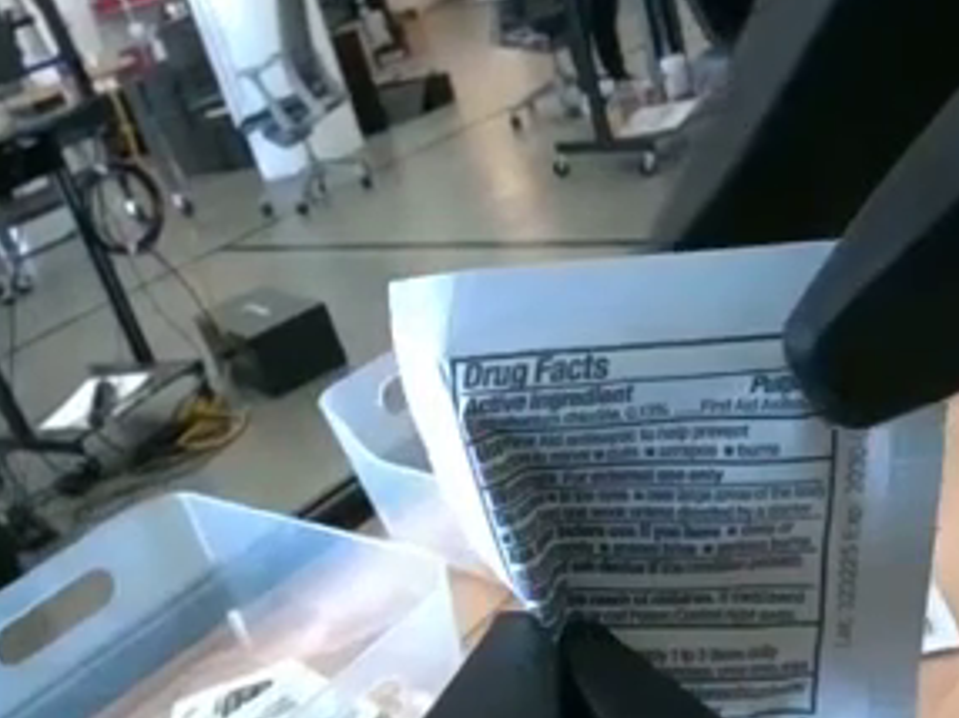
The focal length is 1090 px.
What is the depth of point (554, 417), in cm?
9.9
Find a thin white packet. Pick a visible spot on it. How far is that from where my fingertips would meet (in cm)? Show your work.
Where the fingertips would meet: pixel (569, 668), depth ≈ 11.0 cm
Thin white packet: pixel (679, 515), depth ≈ 10.2 cm
Forward = object depth − fingertip depth = 10.2 − 11.0 = -0.8 cm
Right of the fingertips ≈ 1.0 cm
Down from the fingertips ≈ -1.6 cm
Total distance = √(forward² + right² + down²) = √((-0.8)² + 1.0² + (-1.6)²) = 2.0 cm
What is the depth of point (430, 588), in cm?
36.9
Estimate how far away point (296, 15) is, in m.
4.998
